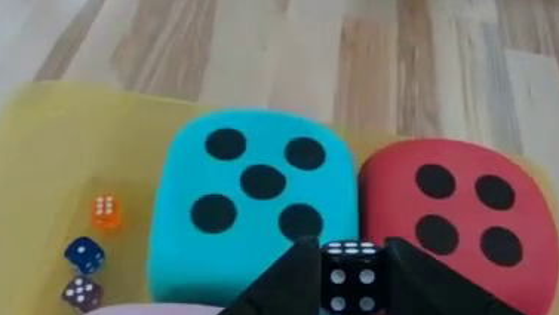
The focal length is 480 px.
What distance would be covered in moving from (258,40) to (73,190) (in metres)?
0.17

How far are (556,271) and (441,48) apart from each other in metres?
0.23

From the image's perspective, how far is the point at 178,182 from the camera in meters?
0.19

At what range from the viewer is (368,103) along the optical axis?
331mm

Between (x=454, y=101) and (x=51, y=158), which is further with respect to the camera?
(x=454, y=101)

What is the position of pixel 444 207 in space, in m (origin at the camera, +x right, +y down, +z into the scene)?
(0.066, 0.020, 0.188)

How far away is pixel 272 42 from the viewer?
1.174ft

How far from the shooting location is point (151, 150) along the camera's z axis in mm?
291

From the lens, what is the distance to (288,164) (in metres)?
0.20

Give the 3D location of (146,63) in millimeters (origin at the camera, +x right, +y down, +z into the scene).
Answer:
(-90, -64, 335)

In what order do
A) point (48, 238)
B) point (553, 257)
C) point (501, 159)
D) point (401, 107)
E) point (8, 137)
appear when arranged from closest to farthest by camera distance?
point (553, 257)
point (501, 159)
point (48, 238)
point (8, 137)
point (401, 107)

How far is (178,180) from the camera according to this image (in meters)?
0.19

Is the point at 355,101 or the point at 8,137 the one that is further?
the point at 355,101

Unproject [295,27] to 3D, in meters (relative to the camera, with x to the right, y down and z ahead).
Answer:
(0.013, -0.098, 0.370)

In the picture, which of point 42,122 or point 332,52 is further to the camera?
point 332,52

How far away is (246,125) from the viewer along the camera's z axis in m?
0.21

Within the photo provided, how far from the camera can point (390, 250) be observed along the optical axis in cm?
9.7

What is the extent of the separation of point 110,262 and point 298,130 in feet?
0.40

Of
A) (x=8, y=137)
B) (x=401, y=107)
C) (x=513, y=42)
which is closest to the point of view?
(x=8, y=137)

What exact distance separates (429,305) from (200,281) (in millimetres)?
113

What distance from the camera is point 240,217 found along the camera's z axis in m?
0.18

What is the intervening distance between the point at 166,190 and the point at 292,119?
0.201 feet

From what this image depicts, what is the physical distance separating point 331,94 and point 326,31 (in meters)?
0.06
